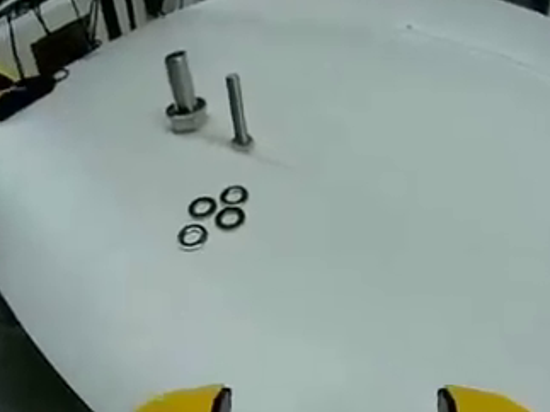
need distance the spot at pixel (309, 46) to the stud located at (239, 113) 230 mm
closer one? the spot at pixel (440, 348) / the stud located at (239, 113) The spot at pixel (440, 348)
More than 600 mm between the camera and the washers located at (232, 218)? No
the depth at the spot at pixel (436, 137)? 269 mm
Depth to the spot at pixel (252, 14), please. 575 mm
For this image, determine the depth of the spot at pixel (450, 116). 291 mm
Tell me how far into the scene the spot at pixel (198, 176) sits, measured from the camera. 258 mm
